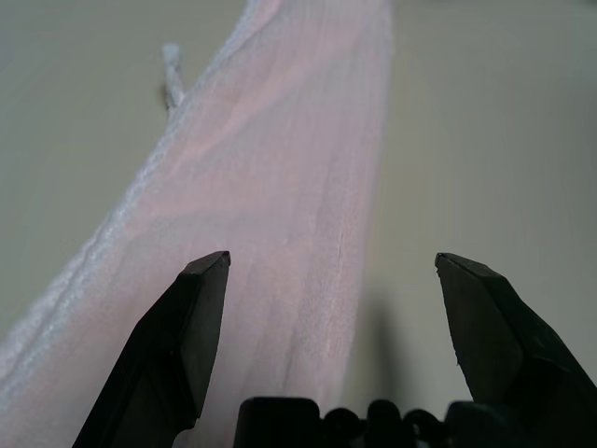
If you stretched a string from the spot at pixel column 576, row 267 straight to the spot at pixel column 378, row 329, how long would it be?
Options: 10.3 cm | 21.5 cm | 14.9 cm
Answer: 10.3 cm
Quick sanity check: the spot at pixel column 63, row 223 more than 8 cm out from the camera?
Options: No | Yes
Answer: Yes
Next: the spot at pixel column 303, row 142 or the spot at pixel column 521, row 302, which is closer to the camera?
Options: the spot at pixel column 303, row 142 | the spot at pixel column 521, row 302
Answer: the spot at pixel column 521, row 302
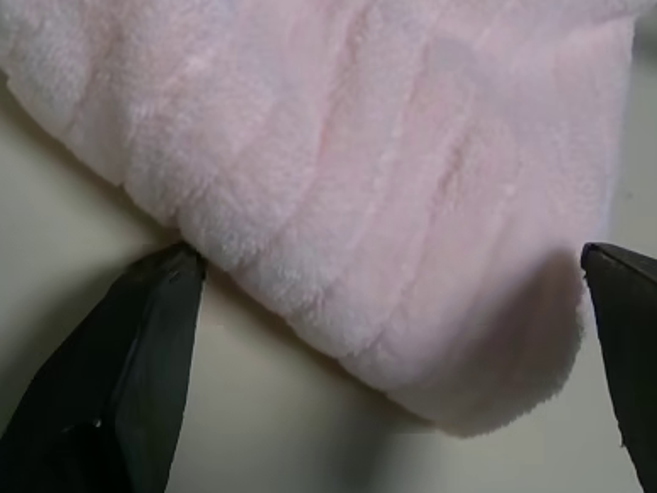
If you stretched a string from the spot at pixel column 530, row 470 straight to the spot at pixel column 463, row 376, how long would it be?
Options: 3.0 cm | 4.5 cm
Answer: 4.5 cm
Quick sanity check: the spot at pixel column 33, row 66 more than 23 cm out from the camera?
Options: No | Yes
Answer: No
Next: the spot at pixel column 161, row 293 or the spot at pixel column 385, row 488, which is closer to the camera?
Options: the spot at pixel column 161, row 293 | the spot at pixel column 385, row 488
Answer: the spot at pixel column 161, row 293
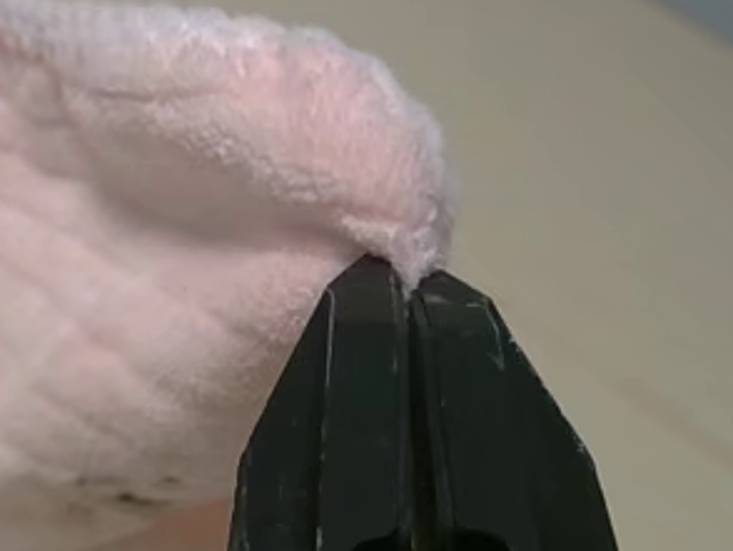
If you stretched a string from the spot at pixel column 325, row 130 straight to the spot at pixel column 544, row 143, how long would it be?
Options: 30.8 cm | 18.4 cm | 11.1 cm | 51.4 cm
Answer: 51.4 cm
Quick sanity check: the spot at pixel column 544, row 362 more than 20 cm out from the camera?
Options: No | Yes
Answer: Yes
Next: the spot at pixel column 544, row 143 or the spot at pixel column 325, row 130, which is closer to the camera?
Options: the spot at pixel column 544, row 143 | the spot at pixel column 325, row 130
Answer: the spot at pixel column 325, row 130
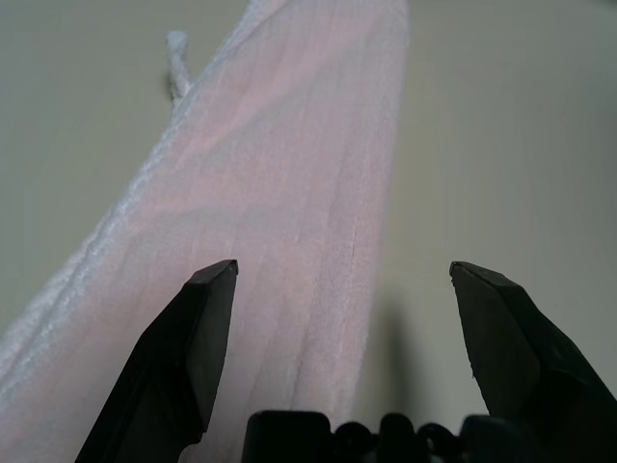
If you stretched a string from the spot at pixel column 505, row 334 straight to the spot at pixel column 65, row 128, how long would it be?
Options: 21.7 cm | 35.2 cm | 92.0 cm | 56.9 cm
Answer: 21.7 cm
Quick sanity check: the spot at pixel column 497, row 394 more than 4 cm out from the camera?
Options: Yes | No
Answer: Yes
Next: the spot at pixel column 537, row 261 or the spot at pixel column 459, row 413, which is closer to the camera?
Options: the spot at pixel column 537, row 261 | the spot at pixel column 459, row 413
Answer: the spot at pixel column 459, row 413
